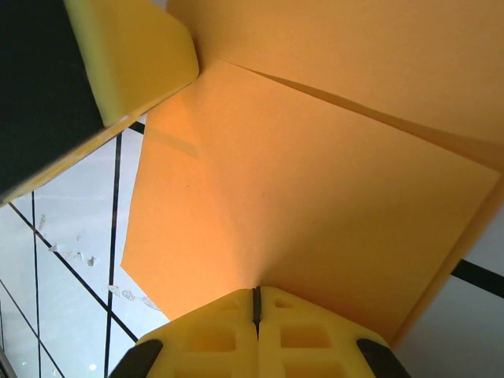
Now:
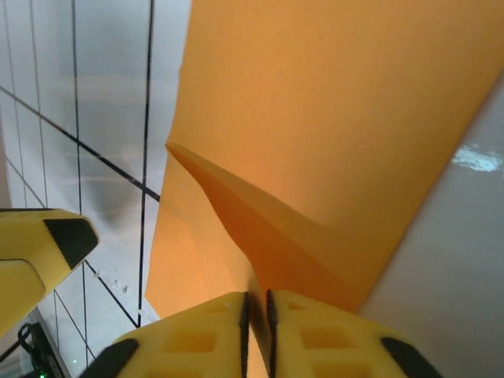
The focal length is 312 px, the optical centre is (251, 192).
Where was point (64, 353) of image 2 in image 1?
[12, 354]
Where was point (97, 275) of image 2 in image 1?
[53, 249]
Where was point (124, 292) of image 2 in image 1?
[89, 265]
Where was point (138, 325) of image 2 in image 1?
[108, 306]
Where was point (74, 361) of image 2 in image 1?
[23, 363]
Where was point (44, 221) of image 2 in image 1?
out of view
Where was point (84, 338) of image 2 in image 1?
[37, 333]
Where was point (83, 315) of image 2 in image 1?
[36, 305]
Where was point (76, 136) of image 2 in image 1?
hidden
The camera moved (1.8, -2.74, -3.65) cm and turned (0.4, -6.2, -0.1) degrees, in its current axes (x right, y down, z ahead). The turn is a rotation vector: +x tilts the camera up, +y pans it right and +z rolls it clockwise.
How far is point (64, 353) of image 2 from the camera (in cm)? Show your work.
Match in image 1: (12, 354)
Lens distortion: small
Corrected for the turn = (12, 354) rotated by (-0.4, 6.2, 0.1) degrees = (61, 345)
Disparity in y = 345 − 353 = -8 px, too small to triangulate
Depth by eye ≈ 37.7 cm
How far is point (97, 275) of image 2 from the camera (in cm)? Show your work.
Match in image 1: (53, 249)
Lens distortion: small
Corrected for the turn = (53, 249) rotated by (-0.4, 6.2, 0.1) degrees = (97, 248)
Disparity in y = 248 − 275 = -27 px
Pixels from centre = 248 − 192 = 56 px
Depth = (focal length × move down − pixels from centre × move ahead) / disparity = (312 × (-2.74) − 56 × (-3.65)) / (-27) = (-854.88 − (-204.4)) / (-27) = -650.48 / (-27) = 24.1 cm
